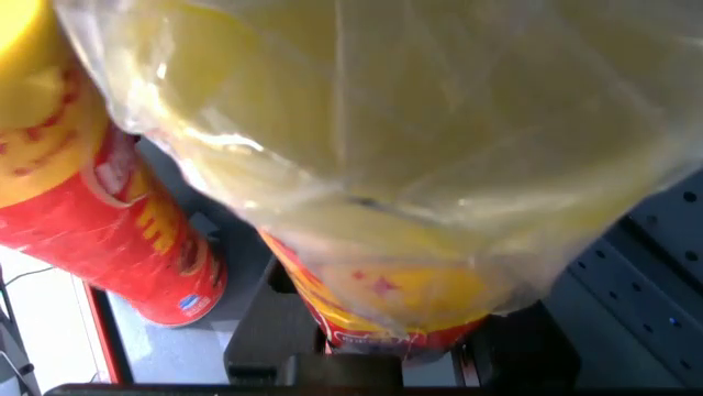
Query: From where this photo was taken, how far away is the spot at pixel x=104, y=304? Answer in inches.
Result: 10.0
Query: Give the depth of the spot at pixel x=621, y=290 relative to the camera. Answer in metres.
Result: 0.238
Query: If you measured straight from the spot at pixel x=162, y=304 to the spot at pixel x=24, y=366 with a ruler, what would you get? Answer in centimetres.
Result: 34.4
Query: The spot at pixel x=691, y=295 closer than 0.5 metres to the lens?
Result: Yes.
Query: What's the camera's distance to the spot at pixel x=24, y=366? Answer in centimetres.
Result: 39.9
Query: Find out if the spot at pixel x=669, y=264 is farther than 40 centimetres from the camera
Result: No.
